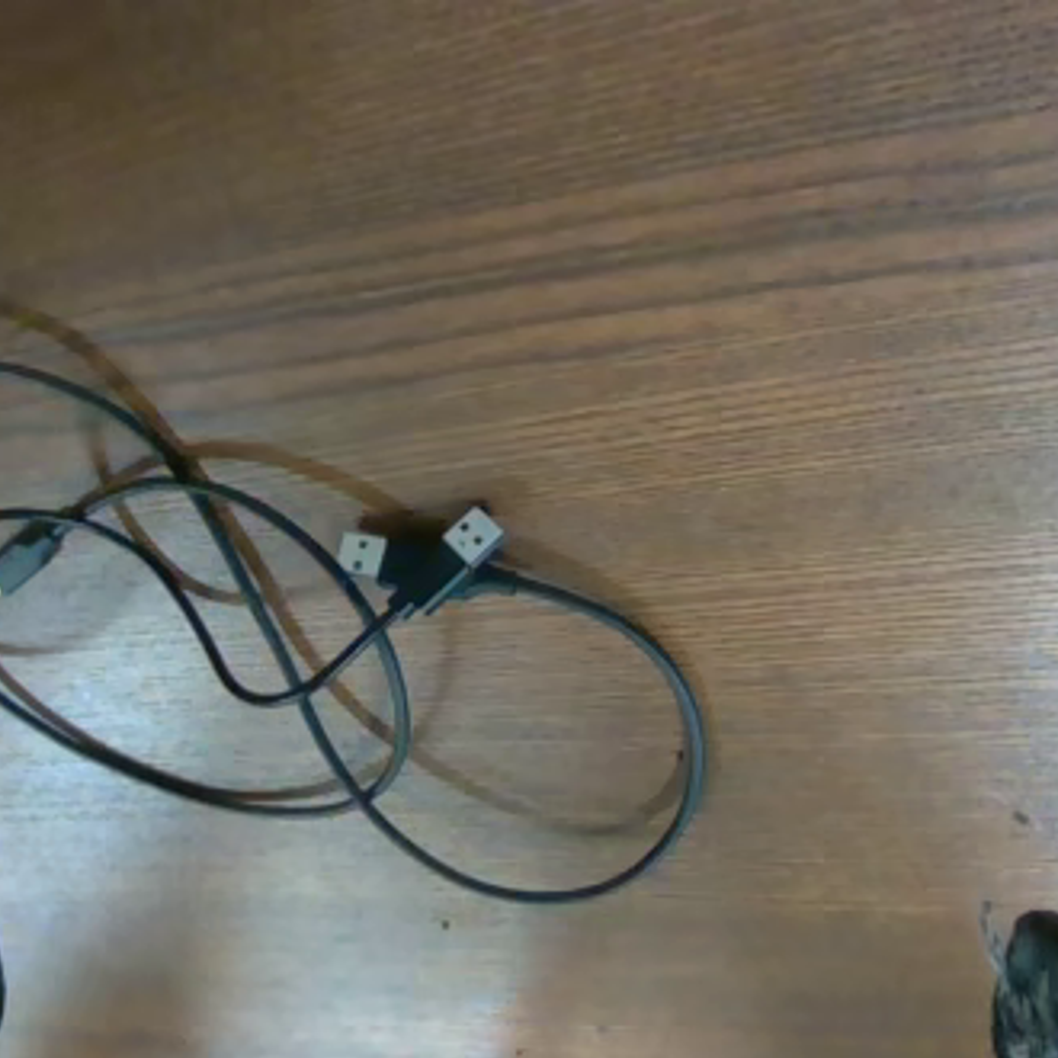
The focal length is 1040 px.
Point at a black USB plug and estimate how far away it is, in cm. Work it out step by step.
Location: (421, 565)
Edge pixels: (370, 577), (496, 552)
Apparent size = √((496 − 370)² + (577 − 552)²) = 128 px
True size ≈ 3.5 cm
Depth = focal length × true size / apparent size = 1040 × 3.5 / 128 = 28.4 cm
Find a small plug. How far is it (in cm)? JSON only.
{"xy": [27, 549], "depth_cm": 32.0}
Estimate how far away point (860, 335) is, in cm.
22.8
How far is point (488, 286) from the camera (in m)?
0.246
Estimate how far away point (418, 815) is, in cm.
33.2
